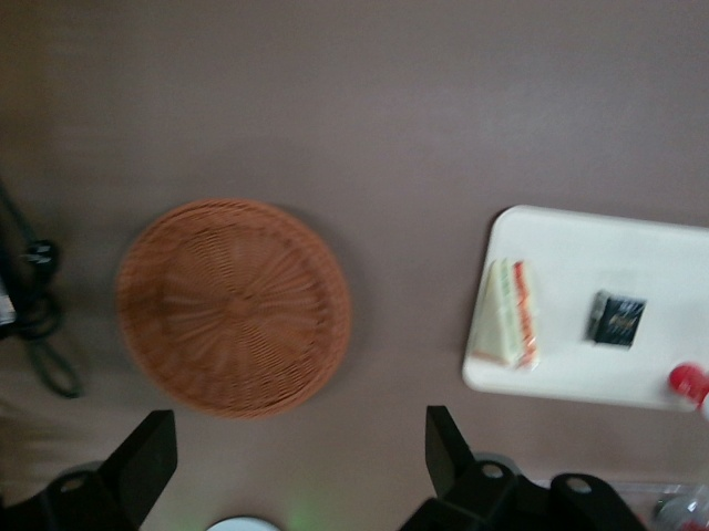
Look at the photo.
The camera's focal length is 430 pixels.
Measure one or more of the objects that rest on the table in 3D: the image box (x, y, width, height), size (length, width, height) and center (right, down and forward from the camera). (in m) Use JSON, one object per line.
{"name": "brown wicker basket", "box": [117, 199, 234, 218], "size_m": [0.283, 0.282, 0.059], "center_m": [-0.150, 0.055, 0.562]}

